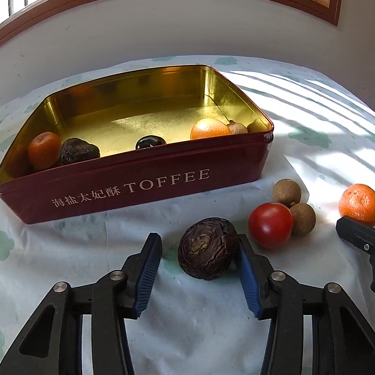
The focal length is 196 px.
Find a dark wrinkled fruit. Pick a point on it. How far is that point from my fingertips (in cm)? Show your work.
Where the fingertips would meet: pixel (196, 238), depth: about 13.1 cm
Dark wrinkled fruit: pixel (207, 248), depth: about 10.1 cm
Forward = object depth - fingertip depth = 10.1 - 13.1 = -3.0 cm
Right of the fingertips: about 0.6 cm
Down from the fingertips: about -0.2 cm
Distance = sqrt(forward^2 + right^2 + down^2) = sqrt((-3.0)^2 + 0.6^2 + (-0.2)^2) = 3.1 cm
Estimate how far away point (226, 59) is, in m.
0.417
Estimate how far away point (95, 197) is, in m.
0.128
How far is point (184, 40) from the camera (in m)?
0.483
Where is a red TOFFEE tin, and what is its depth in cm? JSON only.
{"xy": [139, 191], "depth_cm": 13.6}
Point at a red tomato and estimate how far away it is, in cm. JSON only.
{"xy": [270, 225], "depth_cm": 11.1}
